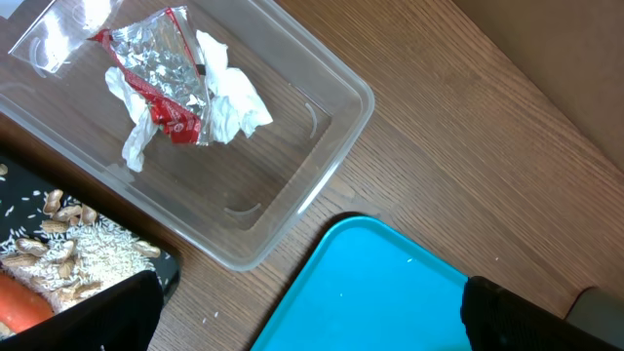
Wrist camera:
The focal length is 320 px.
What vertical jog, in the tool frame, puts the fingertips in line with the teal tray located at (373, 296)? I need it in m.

Down by 0.214 m

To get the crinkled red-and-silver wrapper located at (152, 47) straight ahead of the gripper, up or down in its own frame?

Up

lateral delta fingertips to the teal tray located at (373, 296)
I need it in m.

Right by 0.070 m

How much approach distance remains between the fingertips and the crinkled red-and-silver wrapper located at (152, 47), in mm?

221 mm

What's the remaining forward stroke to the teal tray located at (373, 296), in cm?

19.6 cm

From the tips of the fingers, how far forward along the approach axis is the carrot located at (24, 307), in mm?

131 mm

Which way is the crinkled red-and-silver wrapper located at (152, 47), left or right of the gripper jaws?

Left

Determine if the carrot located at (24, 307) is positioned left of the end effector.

Yes

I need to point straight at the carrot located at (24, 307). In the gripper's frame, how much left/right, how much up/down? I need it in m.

Left by 0.261 m, then down by 0.160 m

